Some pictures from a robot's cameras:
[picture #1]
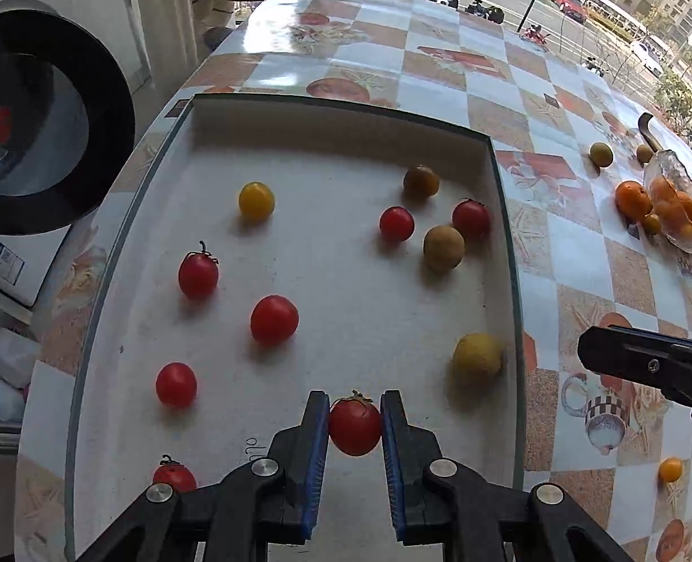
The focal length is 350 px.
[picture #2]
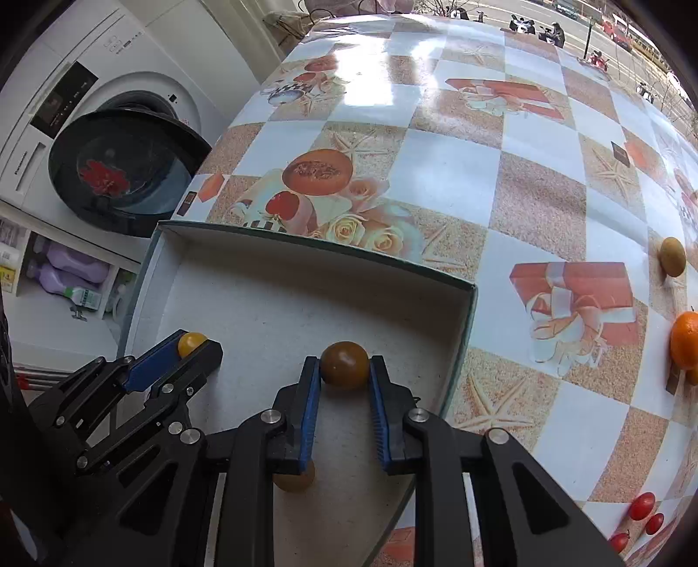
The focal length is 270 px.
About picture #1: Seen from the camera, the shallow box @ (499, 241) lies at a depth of 19 centimetres.
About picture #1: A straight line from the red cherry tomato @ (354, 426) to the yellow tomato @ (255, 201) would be 13 centimetres long.
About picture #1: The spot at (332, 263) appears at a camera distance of 19 centimetres.
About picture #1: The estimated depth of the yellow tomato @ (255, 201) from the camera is 19 centimetres.
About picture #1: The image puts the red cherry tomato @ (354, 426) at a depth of 11 centimetres.
